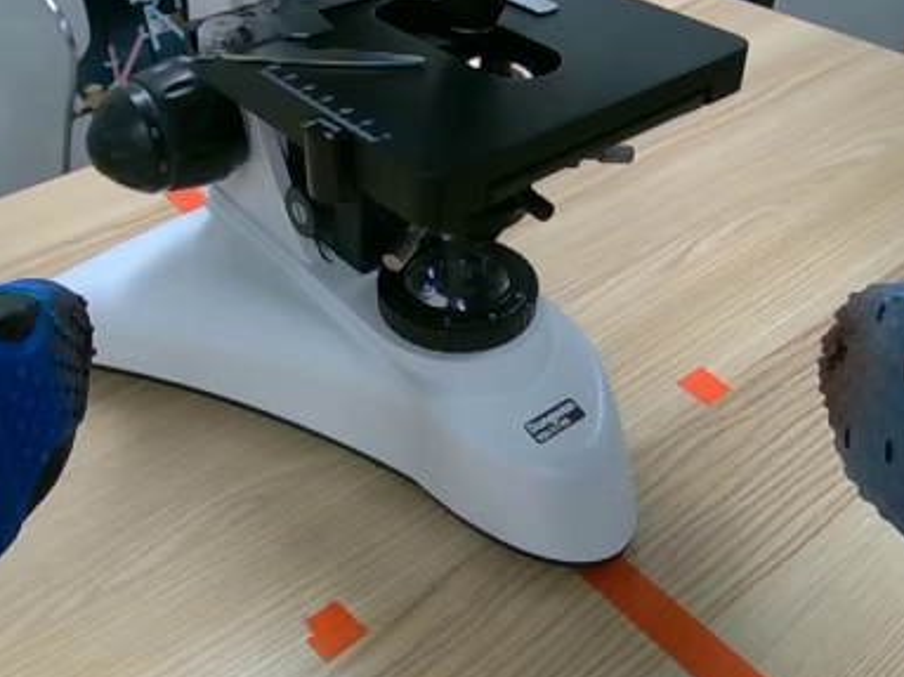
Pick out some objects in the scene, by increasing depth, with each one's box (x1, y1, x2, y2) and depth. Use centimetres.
orange tape: [307, 602, 366, 660], 35.0 cm
orange tape: [680, 368, 732, 406], 44.3 cm

